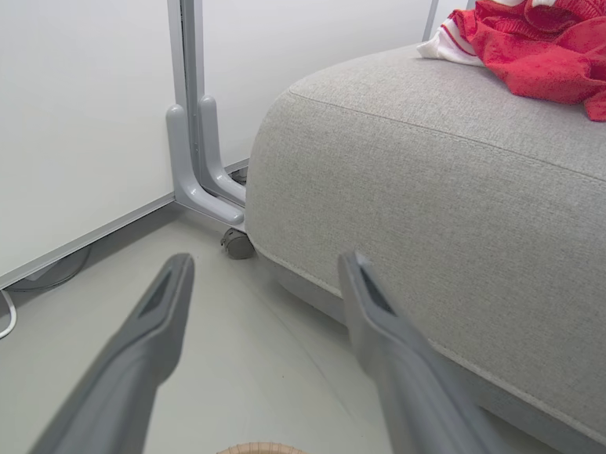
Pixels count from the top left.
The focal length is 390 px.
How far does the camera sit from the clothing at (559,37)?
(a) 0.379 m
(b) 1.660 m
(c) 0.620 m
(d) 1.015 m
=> a
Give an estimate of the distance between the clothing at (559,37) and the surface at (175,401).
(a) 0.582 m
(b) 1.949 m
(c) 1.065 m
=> a
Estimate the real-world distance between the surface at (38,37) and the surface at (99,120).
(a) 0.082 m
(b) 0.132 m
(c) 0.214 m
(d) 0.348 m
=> b
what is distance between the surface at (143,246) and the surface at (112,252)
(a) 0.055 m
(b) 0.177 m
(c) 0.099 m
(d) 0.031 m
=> a
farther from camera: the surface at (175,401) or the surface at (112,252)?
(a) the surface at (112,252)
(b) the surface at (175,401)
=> a
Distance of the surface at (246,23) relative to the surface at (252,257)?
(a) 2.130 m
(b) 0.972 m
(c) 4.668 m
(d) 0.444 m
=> d
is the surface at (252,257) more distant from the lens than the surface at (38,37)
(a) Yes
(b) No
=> a
